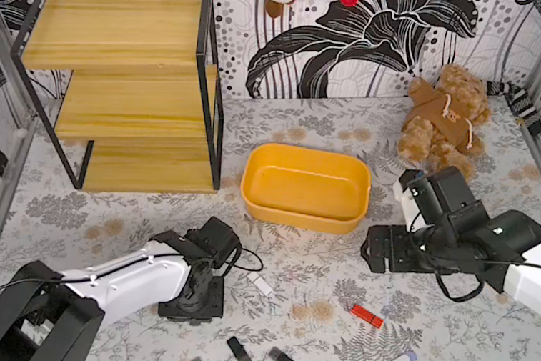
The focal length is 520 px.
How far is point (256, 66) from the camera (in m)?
1.207
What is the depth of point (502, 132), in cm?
118.0
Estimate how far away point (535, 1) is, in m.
1.092
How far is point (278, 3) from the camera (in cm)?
99.1
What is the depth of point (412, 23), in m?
1.126
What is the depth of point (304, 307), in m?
0.917
